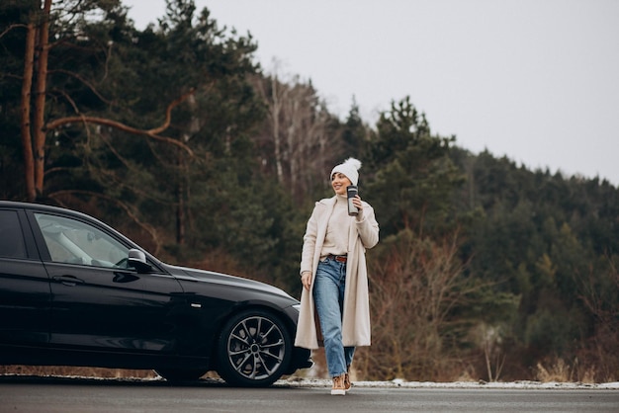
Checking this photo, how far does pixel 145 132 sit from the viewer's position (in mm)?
30250

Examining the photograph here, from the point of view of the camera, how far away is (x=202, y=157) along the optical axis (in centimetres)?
3316

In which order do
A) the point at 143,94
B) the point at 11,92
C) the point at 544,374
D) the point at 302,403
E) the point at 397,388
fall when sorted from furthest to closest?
the point at 143,94 → the point at 11,92 → the point at 544,374 → the point at 397,388 → the point at 302,403

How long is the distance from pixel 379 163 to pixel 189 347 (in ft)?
139

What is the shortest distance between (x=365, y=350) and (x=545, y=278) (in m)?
42.1

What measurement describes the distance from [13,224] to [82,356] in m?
1.29

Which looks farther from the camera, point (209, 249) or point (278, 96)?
point (278, 96)

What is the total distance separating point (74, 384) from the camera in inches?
352

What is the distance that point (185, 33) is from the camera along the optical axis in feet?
127

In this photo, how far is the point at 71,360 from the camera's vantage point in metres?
8.60

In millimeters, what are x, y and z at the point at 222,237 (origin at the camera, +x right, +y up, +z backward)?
(-3647, -1313, -42562)

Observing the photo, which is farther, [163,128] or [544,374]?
[163,128]

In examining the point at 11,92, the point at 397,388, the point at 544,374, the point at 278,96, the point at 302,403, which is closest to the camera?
the point at 302,403

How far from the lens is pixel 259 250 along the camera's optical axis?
45.5 meters

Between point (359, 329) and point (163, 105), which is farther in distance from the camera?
point (163, 105)

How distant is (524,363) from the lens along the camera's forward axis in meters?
54.9

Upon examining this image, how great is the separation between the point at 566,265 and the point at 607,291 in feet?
103

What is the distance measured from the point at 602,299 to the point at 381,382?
27.5m

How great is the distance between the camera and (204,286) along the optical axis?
9156 millimetres

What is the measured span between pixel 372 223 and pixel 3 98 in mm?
22768

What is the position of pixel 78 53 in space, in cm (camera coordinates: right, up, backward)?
(-703, 465, -3077)

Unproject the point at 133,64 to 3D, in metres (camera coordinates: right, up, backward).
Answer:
(-6.36, 5.14, -36.59)

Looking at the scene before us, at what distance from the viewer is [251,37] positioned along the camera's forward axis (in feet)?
131
